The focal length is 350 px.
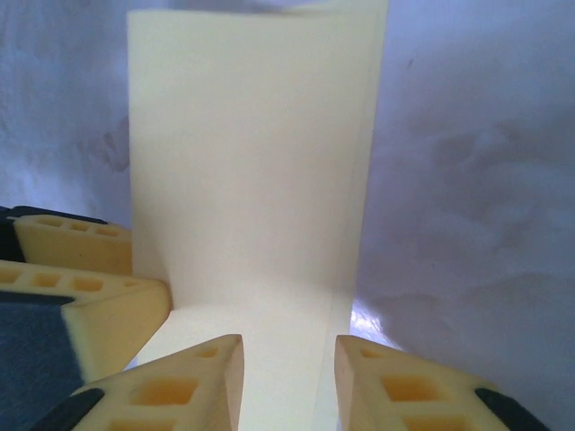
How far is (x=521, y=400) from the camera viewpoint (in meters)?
0.080

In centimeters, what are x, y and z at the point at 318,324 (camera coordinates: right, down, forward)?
(1.0, 3.4, 11.5)

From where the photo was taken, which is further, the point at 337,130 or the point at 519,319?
the point at 337,130

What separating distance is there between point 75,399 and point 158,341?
9.1cm

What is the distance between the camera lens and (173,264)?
142 millimetres

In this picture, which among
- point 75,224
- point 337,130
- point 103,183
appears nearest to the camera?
point 337,130

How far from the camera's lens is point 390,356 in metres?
0.077

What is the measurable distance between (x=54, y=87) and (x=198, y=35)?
0.490 feet

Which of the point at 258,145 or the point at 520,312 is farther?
the point at 258,145

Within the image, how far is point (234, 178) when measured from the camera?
0.125 m

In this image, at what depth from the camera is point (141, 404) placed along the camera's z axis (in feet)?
0.205

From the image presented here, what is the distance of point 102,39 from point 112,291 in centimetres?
13.2

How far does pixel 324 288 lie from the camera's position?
111 mm

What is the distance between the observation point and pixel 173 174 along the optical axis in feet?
0.449

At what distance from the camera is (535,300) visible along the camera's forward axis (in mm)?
76

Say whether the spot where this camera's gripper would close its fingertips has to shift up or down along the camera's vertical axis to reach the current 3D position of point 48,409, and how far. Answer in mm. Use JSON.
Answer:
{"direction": "down", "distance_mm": 23}

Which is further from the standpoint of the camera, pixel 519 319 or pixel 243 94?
pixel 243 94

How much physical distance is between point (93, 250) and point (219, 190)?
72 mm

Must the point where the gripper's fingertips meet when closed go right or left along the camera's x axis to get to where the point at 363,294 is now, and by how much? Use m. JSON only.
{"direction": "right", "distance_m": 0.021}

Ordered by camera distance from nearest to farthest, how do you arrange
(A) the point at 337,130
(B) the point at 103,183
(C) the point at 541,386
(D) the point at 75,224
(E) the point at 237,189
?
1. (C) the point at 541,386
2. (A) the point at 337,130
3. (E) the point at 237,189
4. (D) the point at 75,224
5. (B) the point at 103,183

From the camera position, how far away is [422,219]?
0.291 ft

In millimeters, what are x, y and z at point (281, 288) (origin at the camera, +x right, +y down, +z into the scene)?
(-2, 24, 122)

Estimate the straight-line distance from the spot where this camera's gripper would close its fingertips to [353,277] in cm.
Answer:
2.8

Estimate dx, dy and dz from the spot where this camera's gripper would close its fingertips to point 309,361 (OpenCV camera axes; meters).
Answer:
(0.007, 0.013, 0.026)

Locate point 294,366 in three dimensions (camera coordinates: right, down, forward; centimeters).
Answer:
(0.2, 5.2, 12.4)

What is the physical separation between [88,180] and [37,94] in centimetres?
9.0

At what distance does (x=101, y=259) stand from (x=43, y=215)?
3.6 cm
